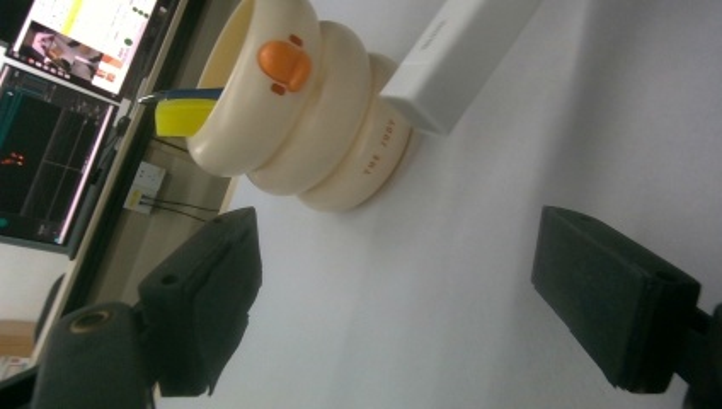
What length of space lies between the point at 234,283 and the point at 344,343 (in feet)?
0.43

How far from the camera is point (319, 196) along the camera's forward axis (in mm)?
211

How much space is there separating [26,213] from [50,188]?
12.7 centimetres

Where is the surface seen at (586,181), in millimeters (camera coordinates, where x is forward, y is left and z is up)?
(130, -80, 8)

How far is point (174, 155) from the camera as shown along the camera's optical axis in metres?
1.37

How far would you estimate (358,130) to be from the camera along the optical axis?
0.616 feet

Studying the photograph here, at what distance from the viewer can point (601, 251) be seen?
0.07 meters

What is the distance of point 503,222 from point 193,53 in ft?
5.11

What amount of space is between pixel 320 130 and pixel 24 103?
1754 millimetres

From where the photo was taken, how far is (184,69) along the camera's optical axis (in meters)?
1.40

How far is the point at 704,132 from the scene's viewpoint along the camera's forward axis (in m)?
0.11

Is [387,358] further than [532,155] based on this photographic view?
Yes

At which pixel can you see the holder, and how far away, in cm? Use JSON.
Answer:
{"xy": [298, 111], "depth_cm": 16.8}

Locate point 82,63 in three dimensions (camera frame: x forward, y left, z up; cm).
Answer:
(142.3, 108.3, 54.7)

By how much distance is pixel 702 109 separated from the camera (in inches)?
4.34

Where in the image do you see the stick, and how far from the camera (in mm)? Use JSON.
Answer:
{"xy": [455, 58], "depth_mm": 105}

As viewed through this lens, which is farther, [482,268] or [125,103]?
[125,103]

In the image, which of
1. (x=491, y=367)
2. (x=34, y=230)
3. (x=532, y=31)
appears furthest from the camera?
(x=34, y=230)

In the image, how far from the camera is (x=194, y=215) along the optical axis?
138.3 cm
